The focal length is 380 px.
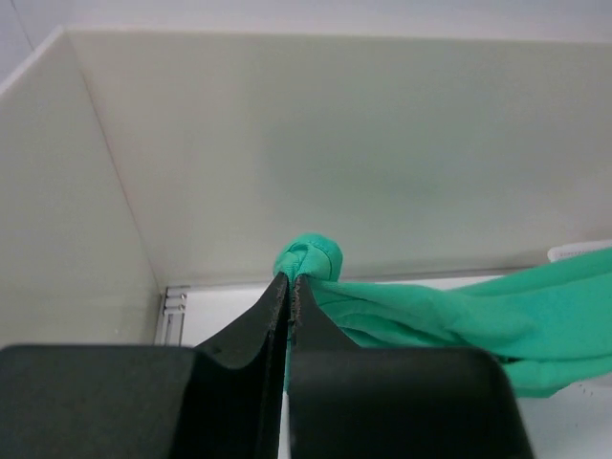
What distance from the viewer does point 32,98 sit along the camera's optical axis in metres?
0.399

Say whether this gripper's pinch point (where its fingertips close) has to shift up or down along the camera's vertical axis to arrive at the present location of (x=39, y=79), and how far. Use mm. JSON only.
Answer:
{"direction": "up", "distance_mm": 188}

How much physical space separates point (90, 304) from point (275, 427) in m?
0.544

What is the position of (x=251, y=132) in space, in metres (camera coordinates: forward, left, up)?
(0.610, 0.088, 0.163)

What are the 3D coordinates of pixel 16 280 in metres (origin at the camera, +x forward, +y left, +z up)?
(0.358, 0.279, -0.046)

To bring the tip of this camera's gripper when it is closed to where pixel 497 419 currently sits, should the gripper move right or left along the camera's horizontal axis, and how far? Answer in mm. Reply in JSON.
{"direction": "right", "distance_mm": 22}

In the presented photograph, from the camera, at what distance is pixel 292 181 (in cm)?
69.4

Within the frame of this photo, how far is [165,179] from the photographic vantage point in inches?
25.88

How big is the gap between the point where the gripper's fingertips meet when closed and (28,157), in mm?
381

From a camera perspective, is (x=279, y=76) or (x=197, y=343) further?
(x=197, y=343)

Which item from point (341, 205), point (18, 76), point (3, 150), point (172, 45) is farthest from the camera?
point (341, 205)

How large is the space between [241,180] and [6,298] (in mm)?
403

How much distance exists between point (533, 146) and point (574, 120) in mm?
76

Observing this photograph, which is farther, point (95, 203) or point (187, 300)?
point (187, 300)

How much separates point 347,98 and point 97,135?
385 millimetres

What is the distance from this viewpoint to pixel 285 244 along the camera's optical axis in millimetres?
817

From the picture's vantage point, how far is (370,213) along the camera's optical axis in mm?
780

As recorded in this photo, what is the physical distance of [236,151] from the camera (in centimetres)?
63.4

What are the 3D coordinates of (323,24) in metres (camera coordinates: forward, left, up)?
(0.547, -0.026, 0.306)

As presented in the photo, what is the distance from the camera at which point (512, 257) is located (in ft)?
3.146

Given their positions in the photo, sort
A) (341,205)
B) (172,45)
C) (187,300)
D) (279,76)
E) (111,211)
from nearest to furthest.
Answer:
1. (172,45)
2. (279,76)
3. (111,211)
4. (341,205)
5. (187,300)

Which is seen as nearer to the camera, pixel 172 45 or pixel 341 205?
pixel 172 45

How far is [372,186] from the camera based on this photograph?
728 mm

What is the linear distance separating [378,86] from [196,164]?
1.068 feet

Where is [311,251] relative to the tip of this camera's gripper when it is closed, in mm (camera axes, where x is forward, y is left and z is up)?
(9, -8, 9)

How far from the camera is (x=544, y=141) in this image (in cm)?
69.6
